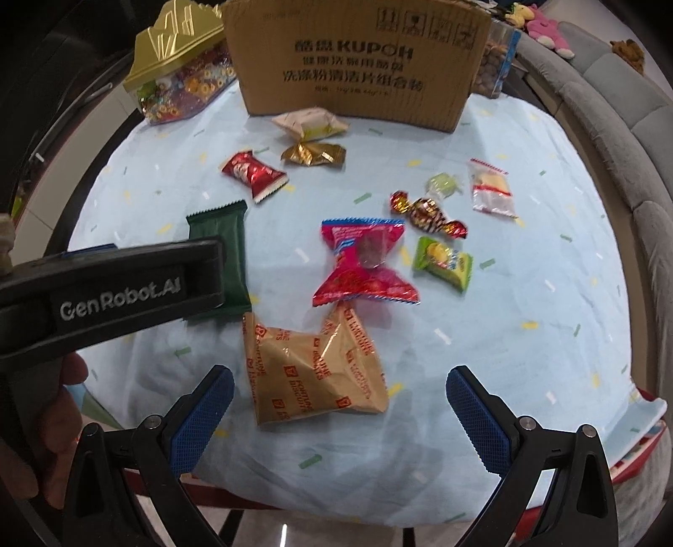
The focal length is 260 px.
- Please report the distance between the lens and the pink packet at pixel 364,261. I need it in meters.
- 0.142 m
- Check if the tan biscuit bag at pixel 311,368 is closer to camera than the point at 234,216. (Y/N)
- Y
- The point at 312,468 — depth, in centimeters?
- 13.2 cm
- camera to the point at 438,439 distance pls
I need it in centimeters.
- 13.6 cm
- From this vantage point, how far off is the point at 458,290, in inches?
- 6.7 in
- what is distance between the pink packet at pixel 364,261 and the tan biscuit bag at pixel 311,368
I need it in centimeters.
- 6.4 cm
